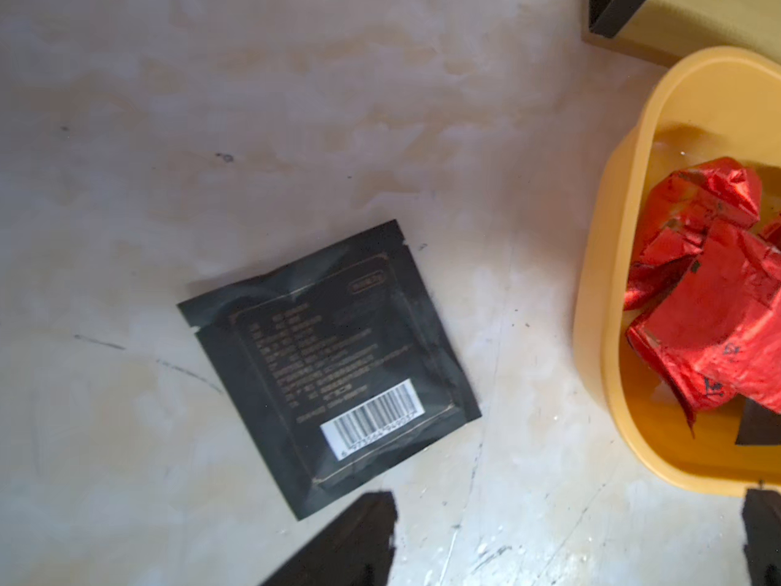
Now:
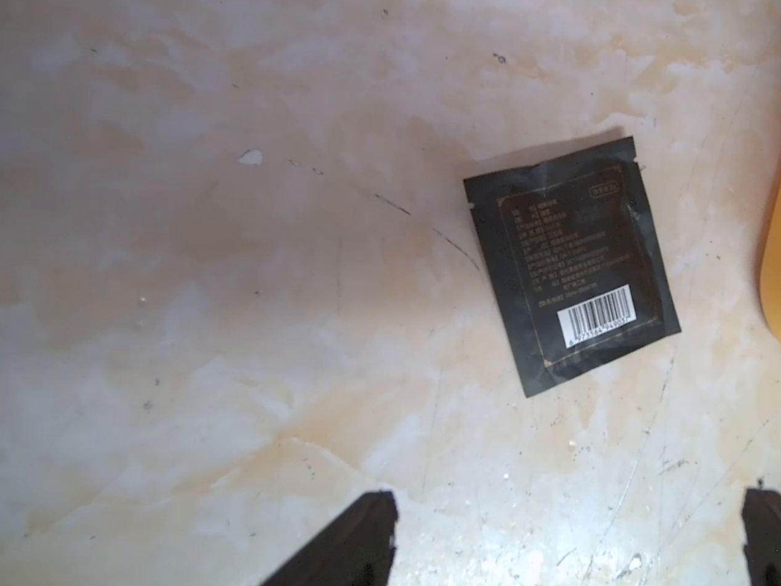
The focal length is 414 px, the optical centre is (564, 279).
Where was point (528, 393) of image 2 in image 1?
[300, 515]
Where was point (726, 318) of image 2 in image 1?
[542, 388]
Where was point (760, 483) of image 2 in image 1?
[600, 551]
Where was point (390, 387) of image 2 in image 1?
[119, 543]
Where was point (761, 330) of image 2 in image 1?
[583, 394]
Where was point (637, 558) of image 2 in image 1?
out of view
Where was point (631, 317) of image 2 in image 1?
[418, 412]
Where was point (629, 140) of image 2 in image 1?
[392, 224]
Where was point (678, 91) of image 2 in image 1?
[458, 158]
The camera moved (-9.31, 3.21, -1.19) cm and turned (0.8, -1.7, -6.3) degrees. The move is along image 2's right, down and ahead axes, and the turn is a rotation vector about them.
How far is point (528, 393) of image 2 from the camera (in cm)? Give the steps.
In image 1: (300, 515)
Lens distortion: small, but non-square pixels can throw off triangulation
Depth ≈ 17.7 cm
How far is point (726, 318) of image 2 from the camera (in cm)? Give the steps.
In image 1: (542, 388)
Lens distortion: small
Without the rotation = (542, 388) rotated by (-0.8, 1.7, 6.3) degrees = (542, 392)
Shift in x = 542 − 726 = -184 px
Pixels from centre = 542 − 564 = -22 px
Depth = (focal length × move right − pixels from centre × move ahead) / shift = (414 × (-9.31) − (-22) × (-1.19)) / (-184) = (-3854.34 − 26.18) / (-184) = -3880.52 / (-184) = 21.1 cm
